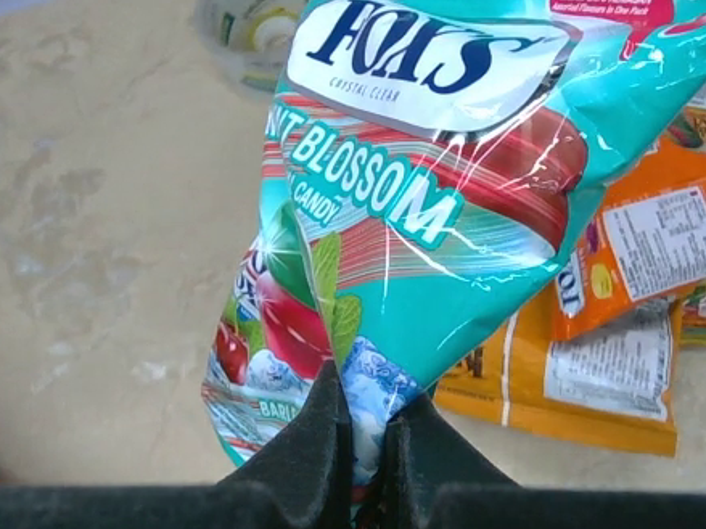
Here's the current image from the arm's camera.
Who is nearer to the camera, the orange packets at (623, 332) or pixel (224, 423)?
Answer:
pixel (224, 423)
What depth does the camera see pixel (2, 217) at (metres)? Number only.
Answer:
0.492
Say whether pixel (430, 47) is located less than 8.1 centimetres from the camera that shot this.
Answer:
No
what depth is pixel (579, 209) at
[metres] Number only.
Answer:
0.106
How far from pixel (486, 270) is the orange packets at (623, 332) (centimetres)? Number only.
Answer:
26.4
